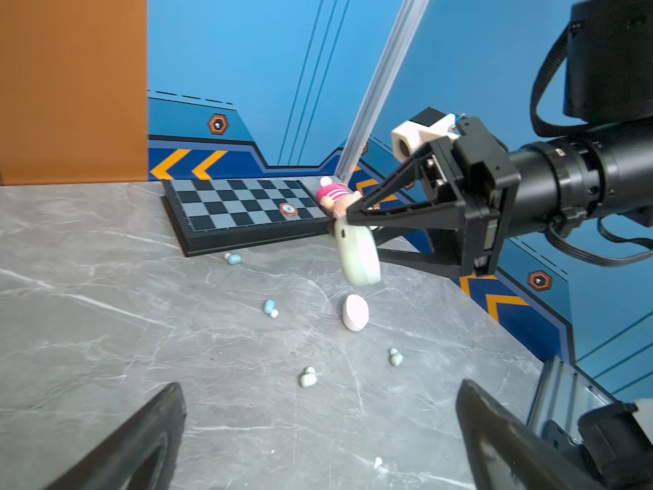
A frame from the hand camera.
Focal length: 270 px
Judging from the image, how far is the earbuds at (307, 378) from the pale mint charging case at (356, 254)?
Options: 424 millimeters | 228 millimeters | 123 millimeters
228 millimeters
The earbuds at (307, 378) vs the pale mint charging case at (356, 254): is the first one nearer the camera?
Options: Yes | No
No
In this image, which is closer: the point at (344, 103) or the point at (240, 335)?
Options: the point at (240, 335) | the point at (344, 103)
the point at (240, 335)
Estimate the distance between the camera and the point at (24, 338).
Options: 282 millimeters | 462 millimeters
282 millimeters
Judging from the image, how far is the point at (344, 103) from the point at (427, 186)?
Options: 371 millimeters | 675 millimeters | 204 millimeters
675 millimeters
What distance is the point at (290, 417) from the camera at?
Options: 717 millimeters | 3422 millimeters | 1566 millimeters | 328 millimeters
328 millimeters
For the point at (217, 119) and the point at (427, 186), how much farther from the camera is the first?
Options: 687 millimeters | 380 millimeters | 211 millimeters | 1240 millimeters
380 millimeters
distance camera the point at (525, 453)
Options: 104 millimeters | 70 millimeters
70 millimeters
